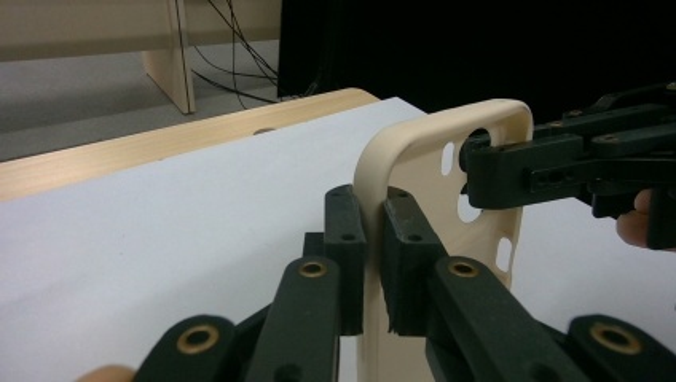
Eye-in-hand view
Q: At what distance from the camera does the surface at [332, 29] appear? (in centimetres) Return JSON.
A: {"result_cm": 134.6}
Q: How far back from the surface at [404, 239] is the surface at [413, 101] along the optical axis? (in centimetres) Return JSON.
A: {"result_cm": 117.3}
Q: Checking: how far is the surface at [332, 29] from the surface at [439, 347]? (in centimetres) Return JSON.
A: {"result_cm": 144.2}
